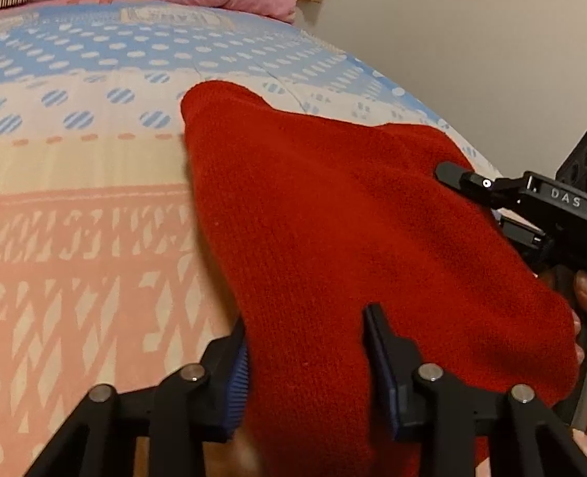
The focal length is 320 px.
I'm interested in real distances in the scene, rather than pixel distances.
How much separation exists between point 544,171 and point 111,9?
5.325 feet

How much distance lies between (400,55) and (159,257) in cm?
190.9

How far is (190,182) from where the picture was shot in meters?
0.207

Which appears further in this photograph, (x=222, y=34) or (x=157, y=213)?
(x=222, y=34)

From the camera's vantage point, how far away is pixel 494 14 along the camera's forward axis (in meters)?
1.001

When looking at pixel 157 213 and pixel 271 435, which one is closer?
pixel 271 435

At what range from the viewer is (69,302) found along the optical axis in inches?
4.65

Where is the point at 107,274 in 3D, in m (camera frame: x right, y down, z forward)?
(-0.091, 0.018, 0.136)

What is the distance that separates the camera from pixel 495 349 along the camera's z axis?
0.124m

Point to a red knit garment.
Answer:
(346, 215)

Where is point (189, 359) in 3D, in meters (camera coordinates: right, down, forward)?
(-0.044, 0.050, 0.122)

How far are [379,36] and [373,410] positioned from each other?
2112 millimetres

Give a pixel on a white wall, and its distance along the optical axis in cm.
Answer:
(528, 33), 89.2 cm

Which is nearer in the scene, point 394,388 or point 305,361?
point 394,388

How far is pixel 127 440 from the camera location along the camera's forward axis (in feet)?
0.194

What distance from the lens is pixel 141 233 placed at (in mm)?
162

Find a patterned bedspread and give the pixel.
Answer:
(34, 241)

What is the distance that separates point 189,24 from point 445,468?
2.582 ft

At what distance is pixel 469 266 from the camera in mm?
157

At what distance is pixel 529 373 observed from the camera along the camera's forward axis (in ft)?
0.397
